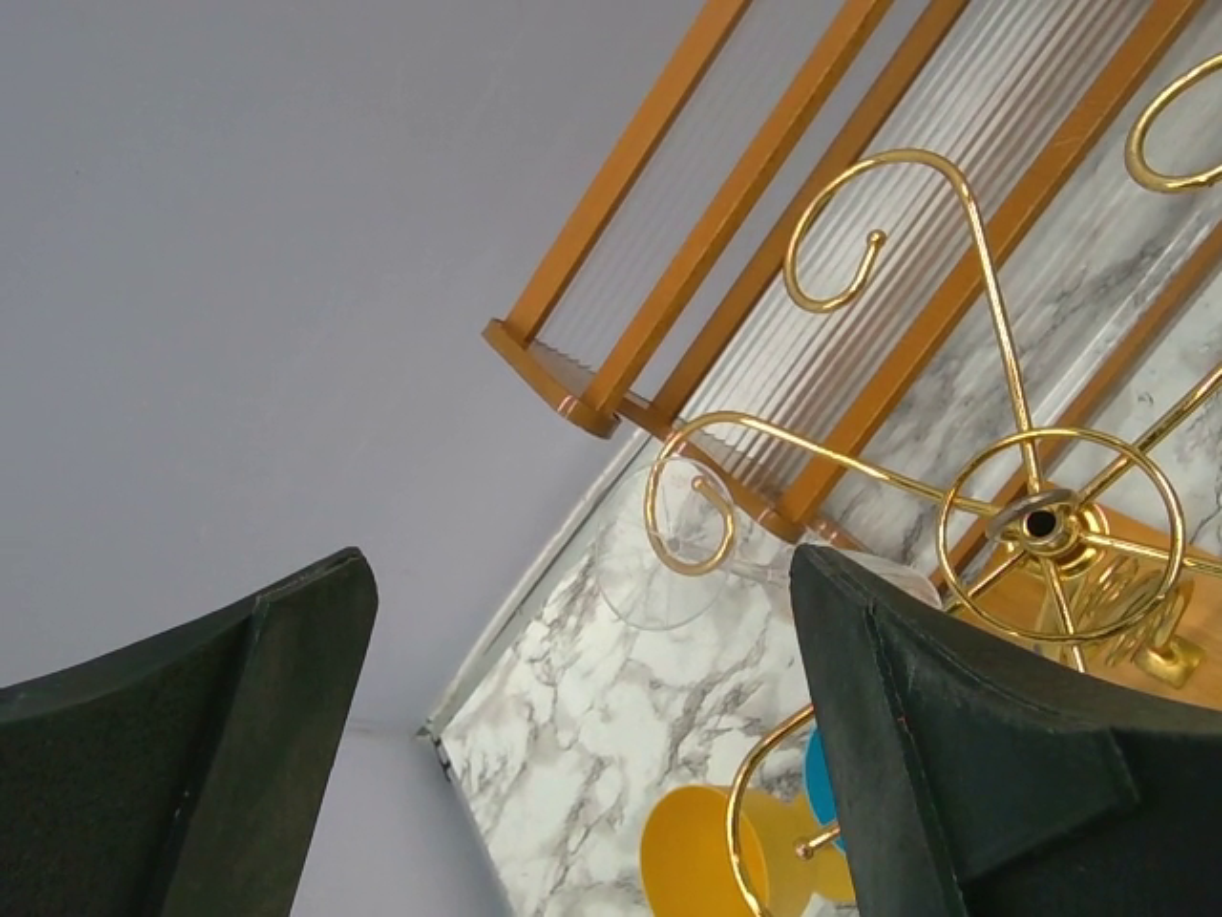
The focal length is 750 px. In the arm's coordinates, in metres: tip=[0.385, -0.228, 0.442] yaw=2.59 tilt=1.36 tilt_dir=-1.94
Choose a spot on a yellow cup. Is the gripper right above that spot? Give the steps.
Yellow cup: at (684, 854)
Where the gripper would land: (1048, 714)
Gap right in the image ≈ -0.180 m
Gap up in the image ≈ -0.074 m
Image right, in the arm's axes = (cos(yaw), sin(yaw)) = (cos(2.59), sin(2.59)) = (-0.852, 0.524)
Image up, in the arm's axes = (-sin(yaw), cos(yaw)) = (-0.524, -0.852)
Move = gap right × image right + gap up × image up = -0.180 × (-0.852, 0.524) + (-0.074) × (-0.524, -0.852) = (0.192, -0.031) m
Target = tip + move = (0.385, -0.228) + (0.192, -0.031) = (0.577, -0.259) m
Length of the move = √(0.192² + (-0.031)²) = 0.194 m
Lined up (within 0.02 m)? 0.194 ≥ 0.02, so no
